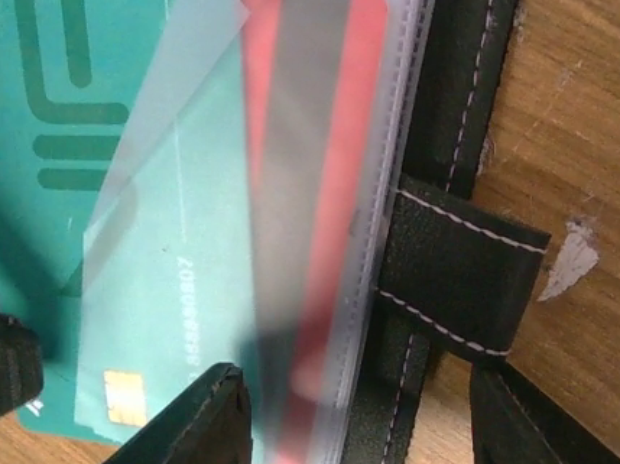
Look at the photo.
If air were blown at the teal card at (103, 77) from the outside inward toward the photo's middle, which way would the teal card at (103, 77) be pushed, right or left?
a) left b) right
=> b
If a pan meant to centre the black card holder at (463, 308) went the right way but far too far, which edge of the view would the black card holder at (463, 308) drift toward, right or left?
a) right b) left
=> b
